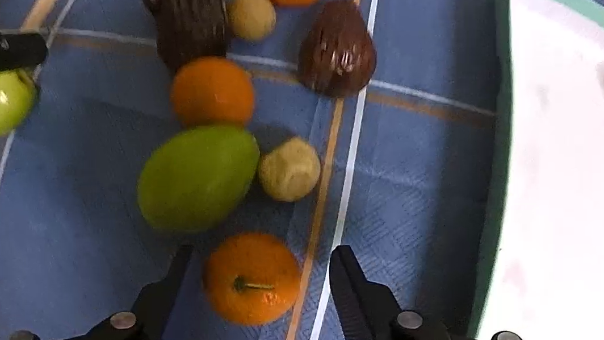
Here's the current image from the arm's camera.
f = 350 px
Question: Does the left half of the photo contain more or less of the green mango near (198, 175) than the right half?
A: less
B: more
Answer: B

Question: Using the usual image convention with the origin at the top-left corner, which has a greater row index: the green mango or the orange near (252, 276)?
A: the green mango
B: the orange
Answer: B

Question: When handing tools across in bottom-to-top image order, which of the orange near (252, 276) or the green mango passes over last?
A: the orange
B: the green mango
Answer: B

